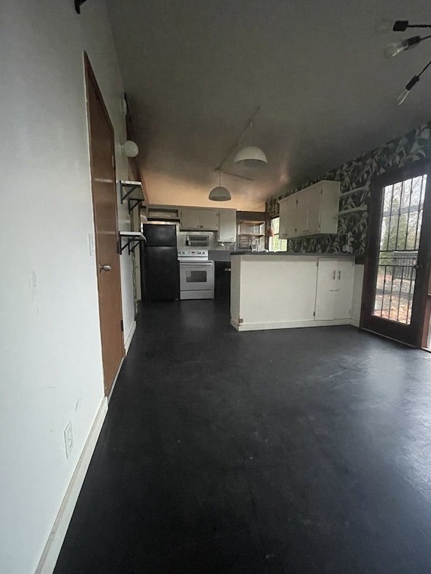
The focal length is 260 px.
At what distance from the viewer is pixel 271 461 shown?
1189mm

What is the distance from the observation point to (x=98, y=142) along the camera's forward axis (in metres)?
1.67

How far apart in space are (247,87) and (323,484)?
302 cm

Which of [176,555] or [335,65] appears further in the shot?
[335,65]

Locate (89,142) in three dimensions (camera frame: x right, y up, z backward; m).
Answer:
(-0.67, 0.77, -1.43)

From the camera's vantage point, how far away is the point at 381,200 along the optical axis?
3.34m

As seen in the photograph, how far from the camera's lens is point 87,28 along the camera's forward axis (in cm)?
141

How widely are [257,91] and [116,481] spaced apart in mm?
3123

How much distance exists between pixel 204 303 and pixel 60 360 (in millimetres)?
4370

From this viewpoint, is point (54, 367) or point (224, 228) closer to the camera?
point (54, 367)

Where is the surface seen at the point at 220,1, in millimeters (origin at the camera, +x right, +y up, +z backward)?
(32, 1760, -1643)

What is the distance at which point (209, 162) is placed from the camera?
4.35 meters

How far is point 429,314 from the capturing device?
2.74m

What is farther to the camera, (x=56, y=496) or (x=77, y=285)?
(x=77, y=285)

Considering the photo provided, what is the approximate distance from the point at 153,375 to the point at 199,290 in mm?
3607

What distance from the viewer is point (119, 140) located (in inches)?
99.4

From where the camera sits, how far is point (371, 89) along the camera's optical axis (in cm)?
234

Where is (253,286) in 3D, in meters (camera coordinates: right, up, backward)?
(0.49, 0.00, -3.32)

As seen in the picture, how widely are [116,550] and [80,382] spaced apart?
0.61m

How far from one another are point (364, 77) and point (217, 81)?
127cm

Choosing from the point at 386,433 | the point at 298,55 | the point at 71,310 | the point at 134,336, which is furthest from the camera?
the point at 134,336

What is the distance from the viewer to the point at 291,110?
276cm

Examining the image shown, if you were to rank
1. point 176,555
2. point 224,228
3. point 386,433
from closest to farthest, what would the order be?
point 176,555 → point 386,433 → point 224,228
